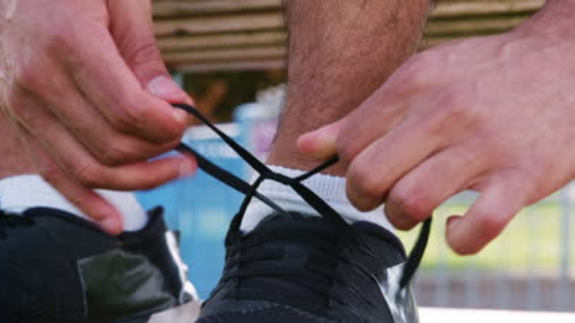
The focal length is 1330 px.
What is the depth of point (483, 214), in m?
0.504
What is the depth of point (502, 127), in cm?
51.9
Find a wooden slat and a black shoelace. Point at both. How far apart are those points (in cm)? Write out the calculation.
Wooden slat: at (220, 24), depth ≈ 109.1 cm
Black shoelace: at (297, 189), depth ≈ 58.9 cm
Offset across the image ≈ 14.3 cm
Depth offset = 109.1 - 58.9 = 50.2 cm
Distance = √(offset across the image² + depth offset²) = √(14.3² + 50.2²) = 52.2 cm
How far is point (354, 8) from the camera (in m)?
0.619
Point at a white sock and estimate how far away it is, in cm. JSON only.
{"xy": [51, 198], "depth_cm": 75.5}
